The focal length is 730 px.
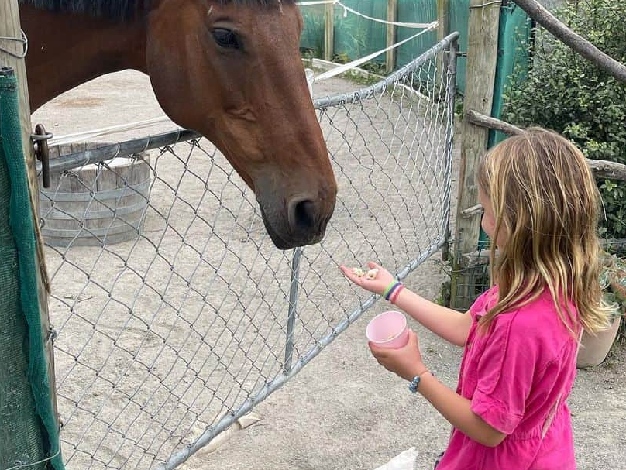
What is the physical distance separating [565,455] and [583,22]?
339 cm

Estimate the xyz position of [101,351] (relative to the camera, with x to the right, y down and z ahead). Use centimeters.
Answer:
(-114, 63, 393)

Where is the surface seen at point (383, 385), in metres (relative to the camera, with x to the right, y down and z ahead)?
(0.35, 0.75, 3.61)

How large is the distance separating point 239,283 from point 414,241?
1.34m

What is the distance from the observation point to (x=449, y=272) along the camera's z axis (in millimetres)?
4364

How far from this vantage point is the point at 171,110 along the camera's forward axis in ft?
7.39

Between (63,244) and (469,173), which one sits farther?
(63,244)

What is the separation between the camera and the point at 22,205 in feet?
4.18

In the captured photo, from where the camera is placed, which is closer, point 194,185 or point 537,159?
point 537,159

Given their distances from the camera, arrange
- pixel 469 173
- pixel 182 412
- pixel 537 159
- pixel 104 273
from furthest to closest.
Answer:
1. pixel 104 273
2. pixel 469 173
3. pixel 182 412
4. pixel 537 159

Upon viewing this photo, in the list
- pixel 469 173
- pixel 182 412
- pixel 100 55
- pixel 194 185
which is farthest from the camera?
pixel 194 185

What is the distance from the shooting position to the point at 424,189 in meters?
6.40

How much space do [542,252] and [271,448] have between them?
6.25ft

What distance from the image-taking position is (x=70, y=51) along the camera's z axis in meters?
2.32

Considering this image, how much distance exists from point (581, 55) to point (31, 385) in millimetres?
3368

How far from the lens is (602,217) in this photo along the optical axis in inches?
160

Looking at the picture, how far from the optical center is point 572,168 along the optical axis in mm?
1579

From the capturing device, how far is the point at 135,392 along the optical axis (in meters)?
3.14

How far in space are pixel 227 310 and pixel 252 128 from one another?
8.14ft

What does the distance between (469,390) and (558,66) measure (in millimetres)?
3022

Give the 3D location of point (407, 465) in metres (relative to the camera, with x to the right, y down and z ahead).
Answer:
(0.33, 0.82, 2.57)

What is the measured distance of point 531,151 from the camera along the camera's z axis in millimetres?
1576

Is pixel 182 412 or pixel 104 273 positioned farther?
pixel 104 273
